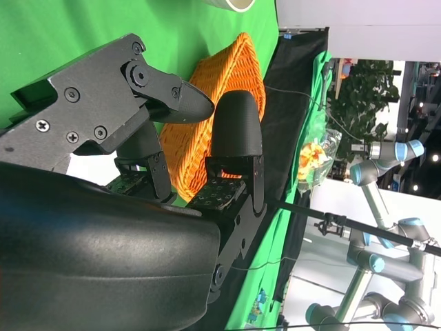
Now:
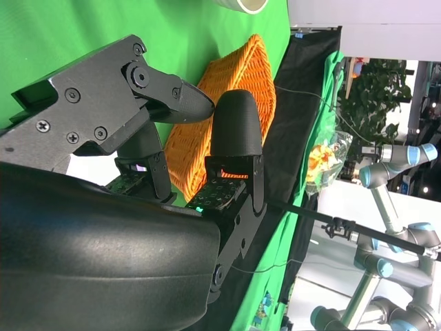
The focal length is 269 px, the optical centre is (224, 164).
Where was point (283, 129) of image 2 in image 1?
[274, 128]
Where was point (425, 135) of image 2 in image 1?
[413, 134]
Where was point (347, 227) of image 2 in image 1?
[338, 222]
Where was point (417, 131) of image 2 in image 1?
[406, 130]
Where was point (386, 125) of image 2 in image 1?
[376, 125]
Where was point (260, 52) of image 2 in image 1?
[249, 50]
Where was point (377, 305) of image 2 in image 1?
[370, 301]
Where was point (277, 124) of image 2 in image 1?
[268, 123]
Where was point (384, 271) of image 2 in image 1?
[376, 266]
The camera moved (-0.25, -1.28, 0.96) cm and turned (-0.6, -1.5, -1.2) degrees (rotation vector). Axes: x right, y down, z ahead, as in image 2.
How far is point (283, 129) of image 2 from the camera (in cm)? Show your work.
Match in image 1: (274, 128)
Lens distortion: small
With the camera's turn undone = (274, 128) rotated by (0.6, 1.5, 1.2) degrees = (282, 126)
Disparity in y = 126 - 129 = -3 px, too small to triangulate
Depth by eye ~ 102.8 cm
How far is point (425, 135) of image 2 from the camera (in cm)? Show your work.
Match in image 1: (413, 134)
Lens distortion: small
With the camera's turn undone = (413, 134) rotated by (0.6, 1.5, 1.2) degrees = (425, 135)
Disparity in x = 425 - 425 = 0 px, too small to triangulate
Depth by eye ~ 541.8 cm
